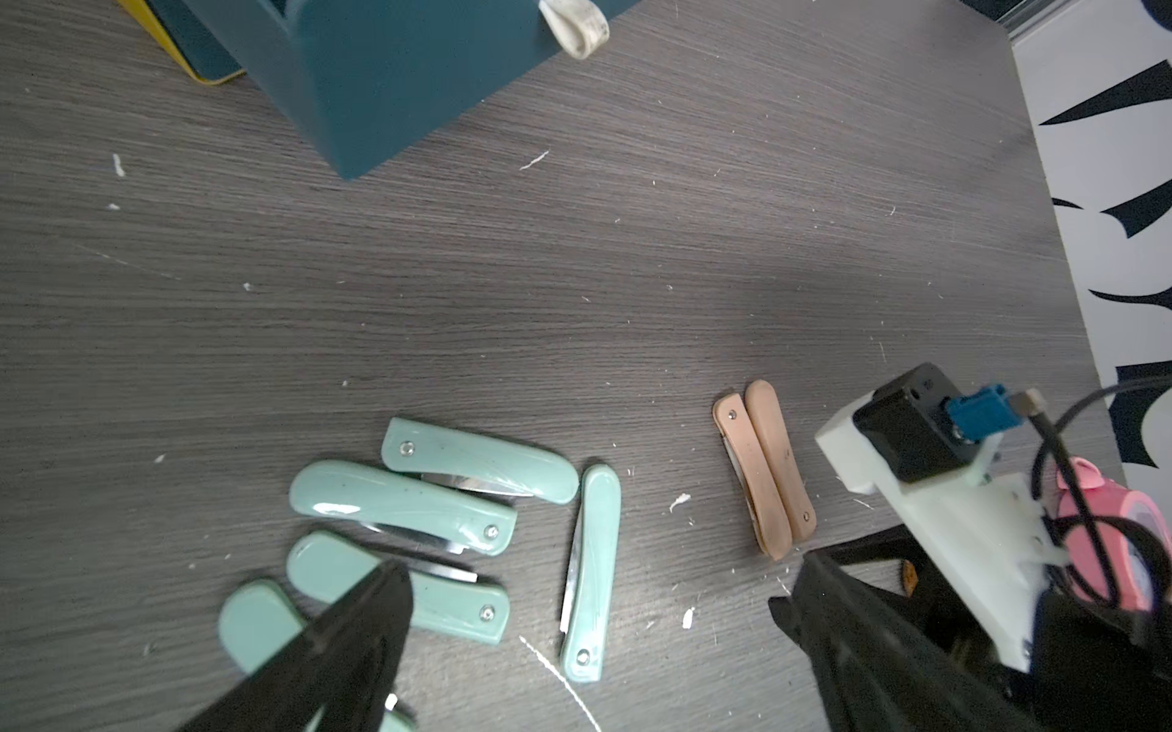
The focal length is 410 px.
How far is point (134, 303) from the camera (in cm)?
17.0
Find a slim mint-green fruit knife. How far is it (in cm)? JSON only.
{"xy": [466, 461], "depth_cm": 20.0}
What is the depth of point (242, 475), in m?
0.173
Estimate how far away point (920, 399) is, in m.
0.148
